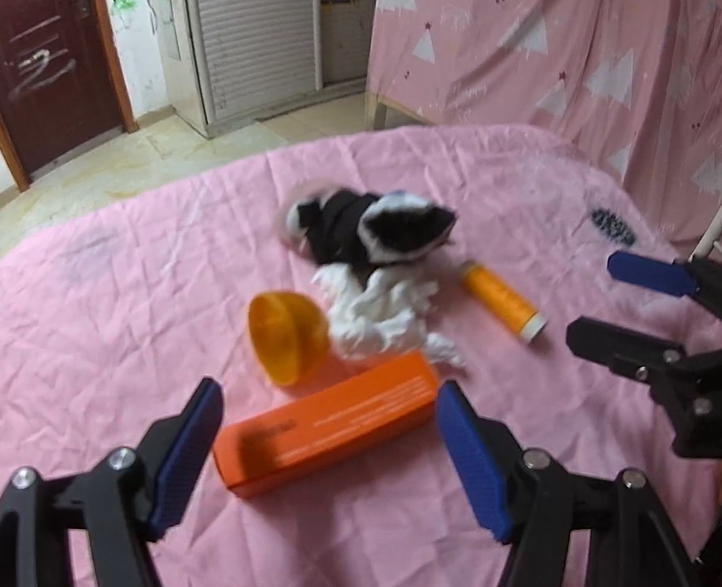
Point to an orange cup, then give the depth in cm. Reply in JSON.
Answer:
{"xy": [287, 335], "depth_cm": 14.1}

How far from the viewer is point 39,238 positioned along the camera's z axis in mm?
207

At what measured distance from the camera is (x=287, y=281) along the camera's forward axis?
198 mm

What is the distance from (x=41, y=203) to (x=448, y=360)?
2.25m

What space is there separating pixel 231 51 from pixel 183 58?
25.4cm

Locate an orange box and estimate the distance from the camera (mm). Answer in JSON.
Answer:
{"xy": [324, 428], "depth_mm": 126}

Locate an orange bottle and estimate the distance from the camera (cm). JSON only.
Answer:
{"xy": [502, 299], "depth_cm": 18.6}

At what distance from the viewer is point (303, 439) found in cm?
12.2

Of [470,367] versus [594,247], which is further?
[594,247]

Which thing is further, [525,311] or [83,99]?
[83,99]

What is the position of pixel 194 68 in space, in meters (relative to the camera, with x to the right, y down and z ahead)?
(-0.796, -1.126, 1.434)

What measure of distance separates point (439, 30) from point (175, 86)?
1.51 metres

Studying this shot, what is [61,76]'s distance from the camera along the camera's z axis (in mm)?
1310

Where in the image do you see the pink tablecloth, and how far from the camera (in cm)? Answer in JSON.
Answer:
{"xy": [97, 301], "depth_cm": 17.8}

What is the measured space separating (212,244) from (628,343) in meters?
0.22

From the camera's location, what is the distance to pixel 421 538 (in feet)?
0.40

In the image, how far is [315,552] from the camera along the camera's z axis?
114 mm

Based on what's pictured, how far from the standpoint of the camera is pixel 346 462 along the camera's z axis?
14.0cm

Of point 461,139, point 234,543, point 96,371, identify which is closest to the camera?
point 234,543

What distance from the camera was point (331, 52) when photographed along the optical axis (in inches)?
76.28

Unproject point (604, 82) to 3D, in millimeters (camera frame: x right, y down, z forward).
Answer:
(856, -719, 899)
